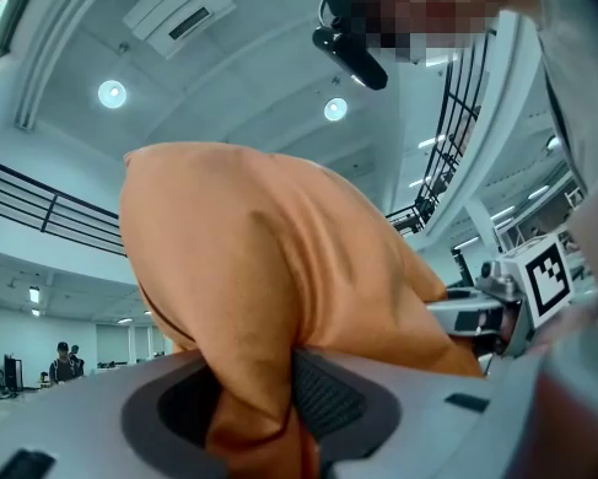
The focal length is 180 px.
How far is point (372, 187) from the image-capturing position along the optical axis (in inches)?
329.70

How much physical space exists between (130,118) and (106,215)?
2.52 metres

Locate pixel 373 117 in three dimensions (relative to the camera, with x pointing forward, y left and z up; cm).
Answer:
(511.6, -236.4, 369.2)

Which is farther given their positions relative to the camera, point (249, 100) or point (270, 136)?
point (270, 136)

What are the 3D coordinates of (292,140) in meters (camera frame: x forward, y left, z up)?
(5.326, 0.112, 2.988)

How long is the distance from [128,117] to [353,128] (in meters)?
6.16

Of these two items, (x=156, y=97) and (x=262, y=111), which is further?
(x=262, y=111)

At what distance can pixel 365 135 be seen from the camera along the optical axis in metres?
5.85

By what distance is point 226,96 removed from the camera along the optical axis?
139.90 inches

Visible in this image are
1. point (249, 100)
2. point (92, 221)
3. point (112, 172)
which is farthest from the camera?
point (249, 100)

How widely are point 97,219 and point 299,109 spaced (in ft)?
17.20

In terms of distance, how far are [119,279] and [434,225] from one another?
23.342 feet

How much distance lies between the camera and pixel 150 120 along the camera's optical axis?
10.269 ft

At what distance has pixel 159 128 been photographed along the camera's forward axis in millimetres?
3386

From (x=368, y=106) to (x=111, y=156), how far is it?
6759 mm

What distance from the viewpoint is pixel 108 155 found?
2514mm

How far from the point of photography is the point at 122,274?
2151 mm

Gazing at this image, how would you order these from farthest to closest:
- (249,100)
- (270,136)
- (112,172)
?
(270,136)
(249,100)
(112,172)

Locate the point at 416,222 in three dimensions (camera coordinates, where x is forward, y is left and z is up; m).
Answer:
(5.739, -3.839, 0.576)

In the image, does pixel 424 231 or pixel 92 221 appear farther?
pixel 424 231

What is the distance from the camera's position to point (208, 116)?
3769 millimetres

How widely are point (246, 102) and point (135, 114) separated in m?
2.64

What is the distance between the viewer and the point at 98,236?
2.04 m
